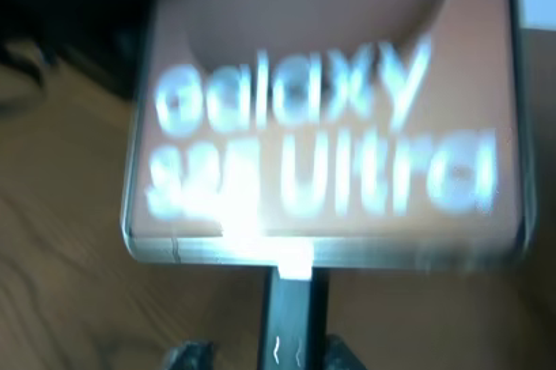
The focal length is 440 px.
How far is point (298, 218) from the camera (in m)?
0.08
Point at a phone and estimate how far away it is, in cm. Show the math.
Location: (331, 151)
Edge pixels: (135, 124), (525, 124)
Size in pixels = 525 − 135 = 390 px
True size ≈ 7.4 cm
Depth = focal length × true size ÷ size in pixels = 440 × 7.4 ÷ 390 = 8.3 cm
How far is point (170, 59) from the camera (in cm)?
9.7
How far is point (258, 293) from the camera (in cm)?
38.0
